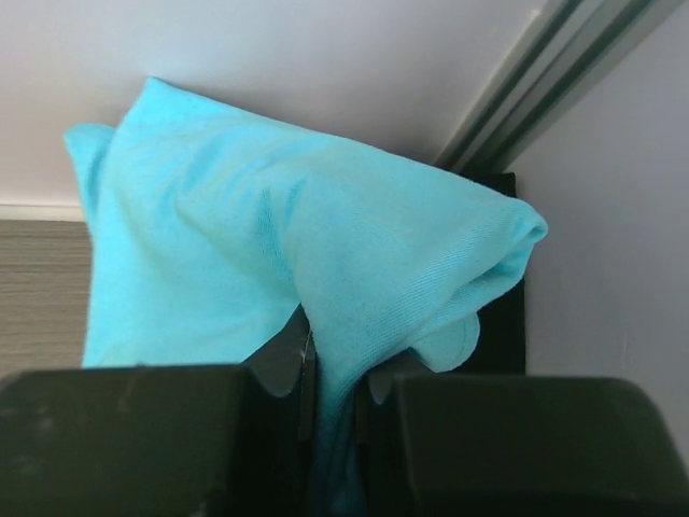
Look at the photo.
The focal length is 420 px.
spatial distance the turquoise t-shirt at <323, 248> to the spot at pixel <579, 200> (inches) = 6
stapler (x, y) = Not visible.
